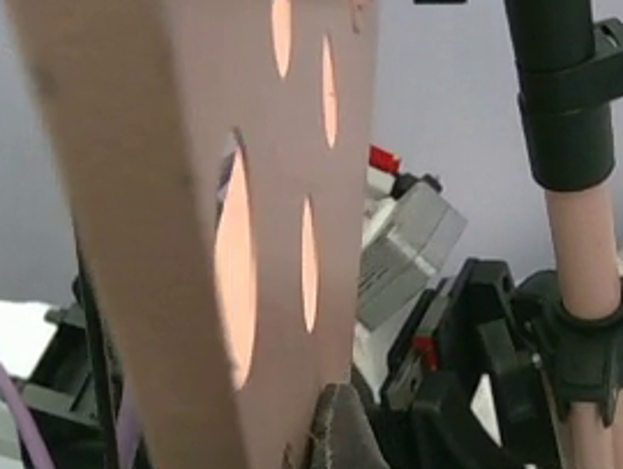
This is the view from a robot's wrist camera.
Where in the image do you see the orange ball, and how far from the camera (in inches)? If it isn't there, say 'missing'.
missing

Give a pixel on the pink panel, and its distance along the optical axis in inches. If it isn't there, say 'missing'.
(148, 190), 2 inches

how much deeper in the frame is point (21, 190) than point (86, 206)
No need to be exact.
27 inches

